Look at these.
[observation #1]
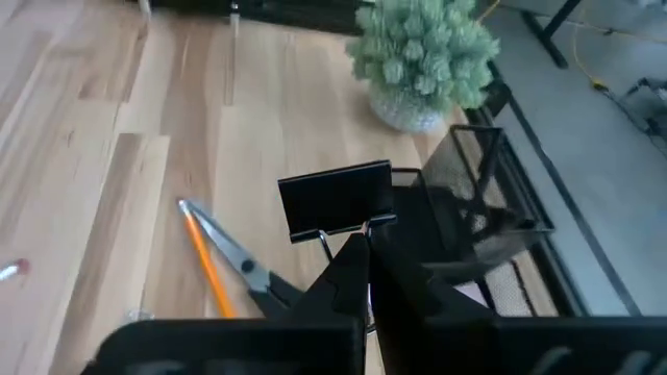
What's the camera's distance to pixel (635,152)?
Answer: I'd estimate 2133 mm.
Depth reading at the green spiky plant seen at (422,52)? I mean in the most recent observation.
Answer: Its depth is about 309 mm.
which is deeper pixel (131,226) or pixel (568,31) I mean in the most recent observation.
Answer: I think pixel (568,31).
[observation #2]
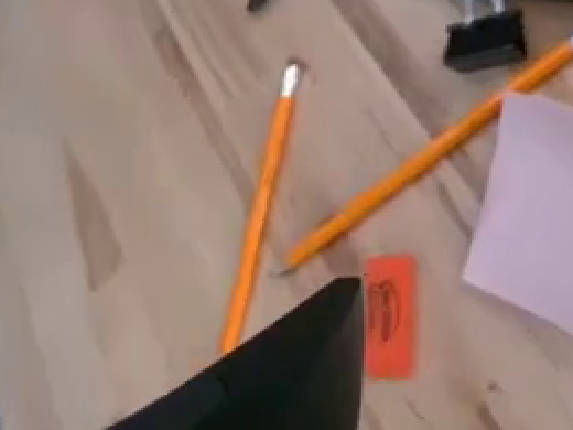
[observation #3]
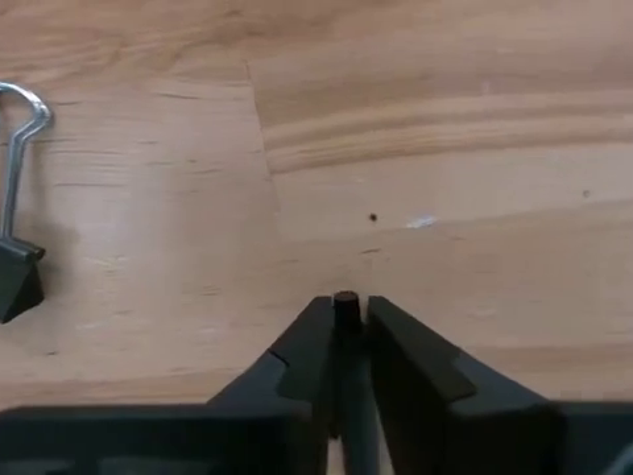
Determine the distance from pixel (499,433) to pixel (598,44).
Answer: Looks like 86 mm.
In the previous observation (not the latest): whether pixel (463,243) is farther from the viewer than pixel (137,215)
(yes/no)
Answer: No.
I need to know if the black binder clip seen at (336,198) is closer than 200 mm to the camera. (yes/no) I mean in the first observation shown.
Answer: Yes.
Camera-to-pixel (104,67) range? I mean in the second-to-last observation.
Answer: The depth is 470 mm.
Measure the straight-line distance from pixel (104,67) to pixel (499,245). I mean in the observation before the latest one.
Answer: Close to 301 mm.
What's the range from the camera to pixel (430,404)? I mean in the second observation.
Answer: Looks like 276 mm.
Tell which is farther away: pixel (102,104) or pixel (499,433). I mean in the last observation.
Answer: My answer is pixel (102,104).
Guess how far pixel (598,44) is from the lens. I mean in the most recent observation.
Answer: About 90 mm.
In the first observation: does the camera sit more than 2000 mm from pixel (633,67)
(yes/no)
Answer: Yes.
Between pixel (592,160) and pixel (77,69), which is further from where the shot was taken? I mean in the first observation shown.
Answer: It's pixel (592,160).
